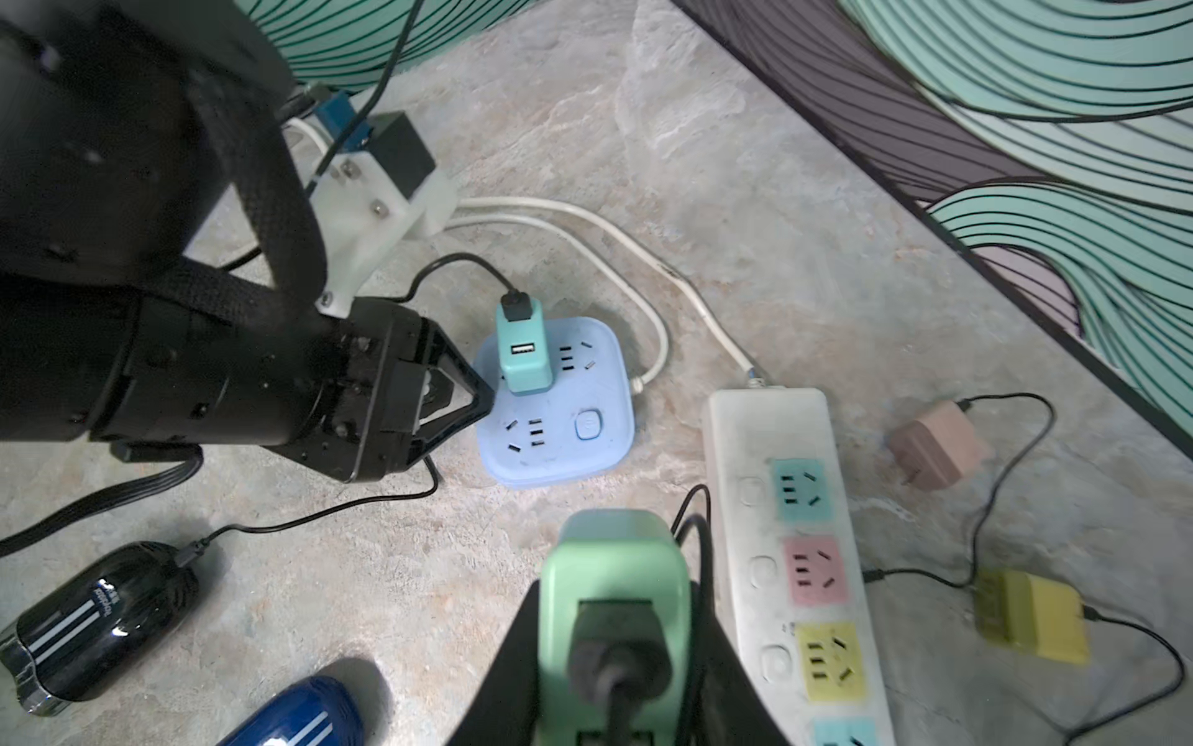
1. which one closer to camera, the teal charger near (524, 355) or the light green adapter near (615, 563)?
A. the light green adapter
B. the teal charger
A
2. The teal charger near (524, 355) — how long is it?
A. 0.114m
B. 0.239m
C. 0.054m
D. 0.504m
C
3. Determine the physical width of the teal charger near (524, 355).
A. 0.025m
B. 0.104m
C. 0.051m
A
